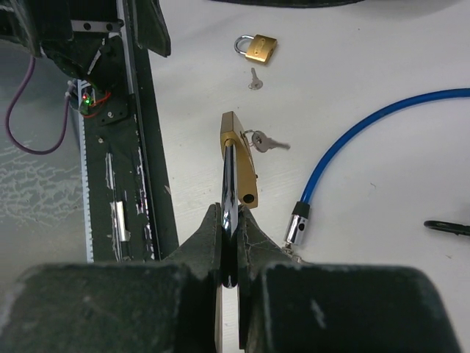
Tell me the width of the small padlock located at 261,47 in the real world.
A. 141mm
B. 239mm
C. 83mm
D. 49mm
D.
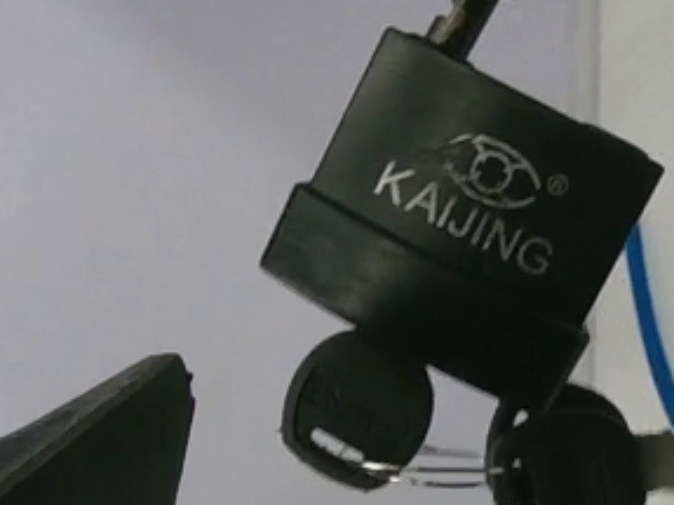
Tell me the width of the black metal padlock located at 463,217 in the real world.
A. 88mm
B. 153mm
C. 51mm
C.
